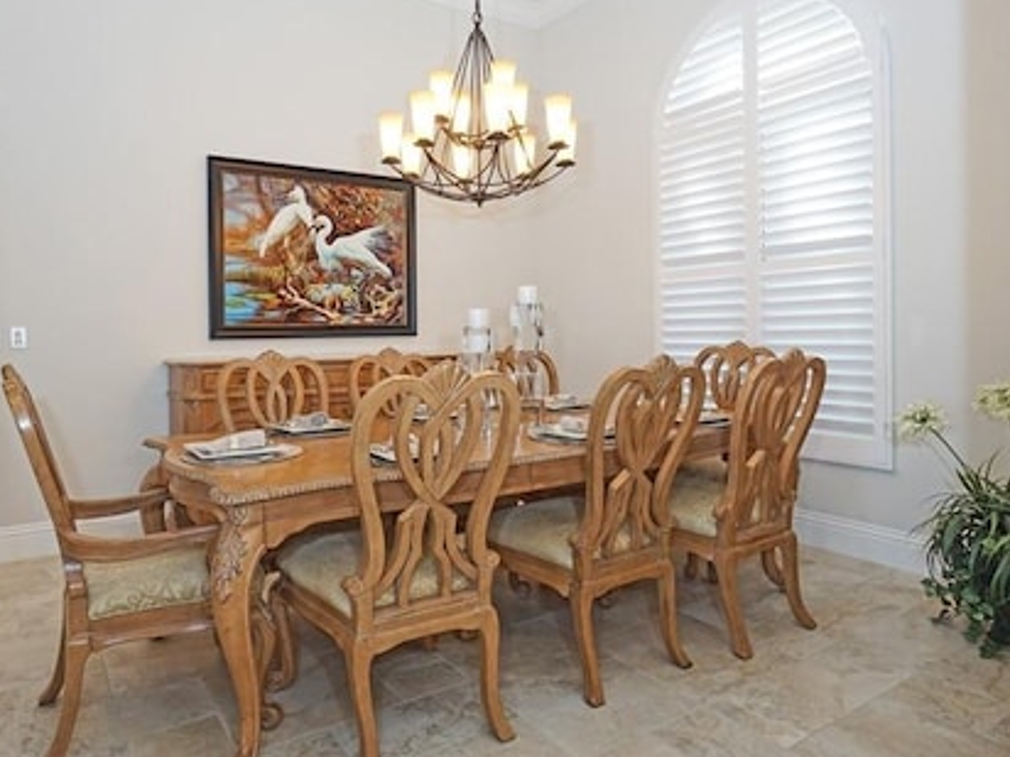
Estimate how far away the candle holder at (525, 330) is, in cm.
295.2
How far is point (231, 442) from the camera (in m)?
2.262
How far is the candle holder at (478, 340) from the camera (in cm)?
265.0
